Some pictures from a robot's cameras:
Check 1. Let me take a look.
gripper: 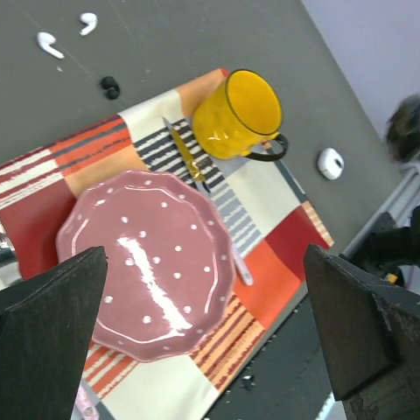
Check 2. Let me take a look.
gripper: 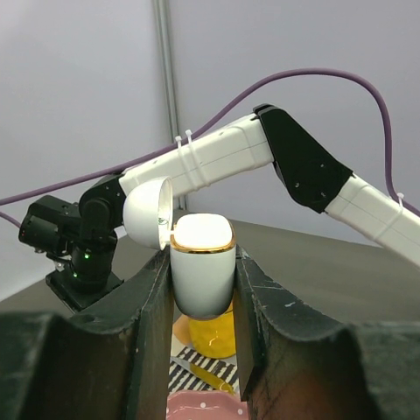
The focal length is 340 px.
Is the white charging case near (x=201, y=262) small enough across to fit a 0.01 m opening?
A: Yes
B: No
B
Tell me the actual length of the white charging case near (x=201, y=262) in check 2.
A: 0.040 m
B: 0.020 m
A
